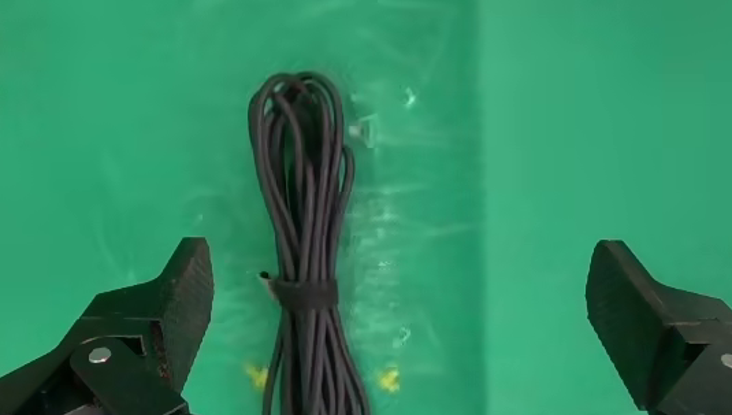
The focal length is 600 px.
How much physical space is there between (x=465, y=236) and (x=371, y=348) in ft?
0.23

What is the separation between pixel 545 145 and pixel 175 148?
0.17 metres

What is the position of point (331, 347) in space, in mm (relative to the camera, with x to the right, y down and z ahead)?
(-15, 62, 263)

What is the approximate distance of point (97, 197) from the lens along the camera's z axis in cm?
29.1

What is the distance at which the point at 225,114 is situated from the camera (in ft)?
0.90

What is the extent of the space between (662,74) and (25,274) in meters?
0.32

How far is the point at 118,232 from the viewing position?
0.29 m

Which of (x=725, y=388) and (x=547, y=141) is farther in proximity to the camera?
(x=547, y=141)

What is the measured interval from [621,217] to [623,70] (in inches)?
2.44

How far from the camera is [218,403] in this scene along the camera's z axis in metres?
0.30

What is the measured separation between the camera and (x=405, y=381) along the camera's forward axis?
281 millimetres

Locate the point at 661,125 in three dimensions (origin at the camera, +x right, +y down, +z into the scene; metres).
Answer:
(0.124, -0.034, 0.249)

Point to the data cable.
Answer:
(307,297)

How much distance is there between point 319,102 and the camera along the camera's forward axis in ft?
0.84

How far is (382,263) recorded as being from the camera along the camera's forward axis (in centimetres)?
27.5

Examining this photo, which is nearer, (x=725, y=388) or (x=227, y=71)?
(x=725, y=388)

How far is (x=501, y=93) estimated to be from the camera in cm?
25.6
